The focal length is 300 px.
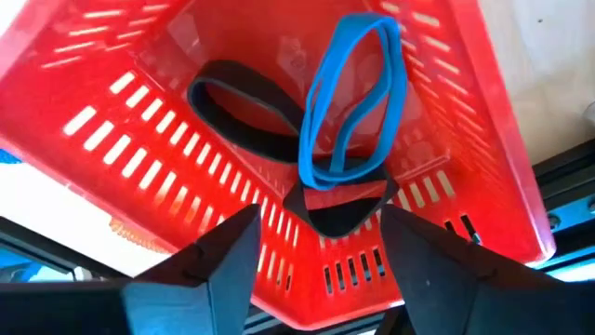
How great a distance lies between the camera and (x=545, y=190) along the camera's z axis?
14.2 centimetres

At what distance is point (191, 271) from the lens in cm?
6.0

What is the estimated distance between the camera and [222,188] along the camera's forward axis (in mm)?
138

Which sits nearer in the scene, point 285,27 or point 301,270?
point 285,27

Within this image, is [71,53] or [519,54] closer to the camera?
[71,53]

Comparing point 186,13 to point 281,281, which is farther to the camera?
point 281,281

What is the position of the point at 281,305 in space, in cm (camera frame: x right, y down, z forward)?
(-0.7, 6.5, 14.0)

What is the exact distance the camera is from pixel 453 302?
0.067 metres

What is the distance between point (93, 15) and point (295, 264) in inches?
5.20

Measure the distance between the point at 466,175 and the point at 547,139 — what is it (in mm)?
47

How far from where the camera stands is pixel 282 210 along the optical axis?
167mm

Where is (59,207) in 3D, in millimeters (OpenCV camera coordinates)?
(-144, 25, 182)

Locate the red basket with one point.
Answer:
(437, 121)

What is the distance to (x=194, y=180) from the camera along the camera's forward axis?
126 mm

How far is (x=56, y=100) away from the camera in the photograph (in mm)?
90

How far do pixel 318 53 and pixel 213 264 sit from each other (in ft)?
0.295

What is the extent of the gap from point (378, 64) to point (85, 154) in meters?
0.109

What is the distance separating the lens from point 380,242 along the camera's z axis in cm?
14.8
